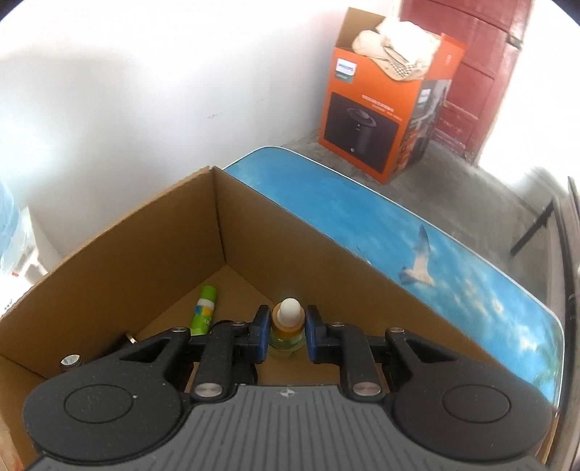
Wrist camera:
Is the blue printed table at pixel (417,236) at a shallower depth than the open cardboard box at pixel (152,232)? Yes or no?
No
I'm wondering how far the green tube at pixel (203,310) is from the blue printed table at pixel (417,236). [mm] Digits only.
260
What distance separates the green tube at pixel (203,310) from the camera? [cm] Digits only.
20.9
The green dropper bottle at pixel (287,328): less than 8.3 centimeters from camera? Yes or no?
No
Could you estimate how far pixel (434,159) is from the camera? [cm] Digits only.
134.0
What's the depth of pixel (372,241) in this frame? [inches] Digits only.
11.7
